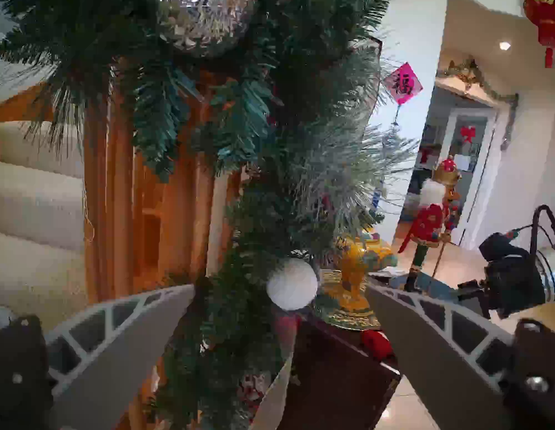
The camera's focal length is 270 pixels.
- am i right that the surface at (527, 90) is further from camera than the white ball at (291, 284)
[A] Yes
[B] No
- A
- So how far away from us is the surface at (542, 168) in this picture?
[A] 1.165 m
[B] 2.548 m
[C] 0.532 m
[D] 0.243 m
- B
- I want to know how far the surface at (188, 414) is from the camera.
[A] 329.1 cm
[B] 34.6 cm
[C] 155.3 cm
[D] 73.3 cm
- B
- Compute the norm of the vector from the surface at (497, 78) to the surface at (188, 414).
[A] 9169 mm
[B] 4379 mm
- B
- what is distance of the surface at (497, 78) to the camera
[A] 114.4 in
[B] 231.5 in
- A
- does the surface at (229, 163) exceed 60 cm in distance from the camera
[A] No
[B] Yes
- A
